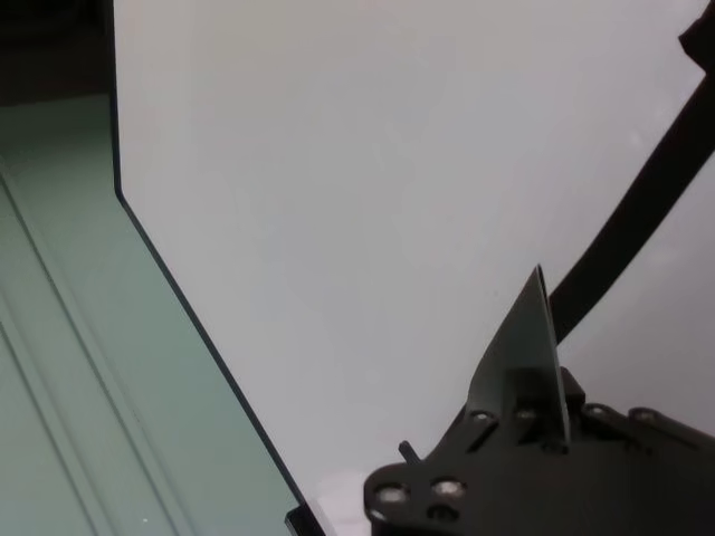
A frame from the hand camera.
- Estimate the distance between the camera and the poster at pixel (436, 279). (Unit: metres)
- roughly 0.330m
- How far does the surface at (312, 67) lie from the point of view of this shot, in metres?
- roughly 0.364m
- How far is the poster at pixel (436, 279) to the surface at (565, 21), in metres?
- roughly 0.136m
